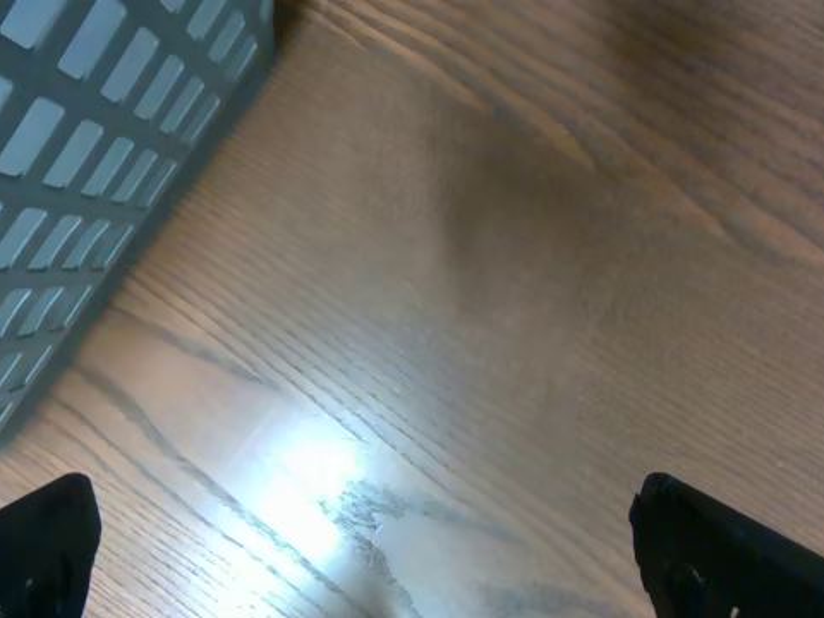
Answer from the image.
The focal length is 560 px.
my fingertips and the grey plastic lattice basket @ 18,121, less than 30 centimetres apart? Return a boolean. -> True
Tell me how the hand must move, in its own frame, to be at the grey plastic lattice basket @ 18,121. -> Left: 9.9 centimetres, then up: 5.1 centimetres, then forward: 9.9 centimetres
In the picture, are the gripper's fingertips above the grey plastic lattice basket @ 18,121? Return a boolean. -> False
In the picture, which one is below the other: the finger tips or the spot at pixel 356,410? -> The finger tips
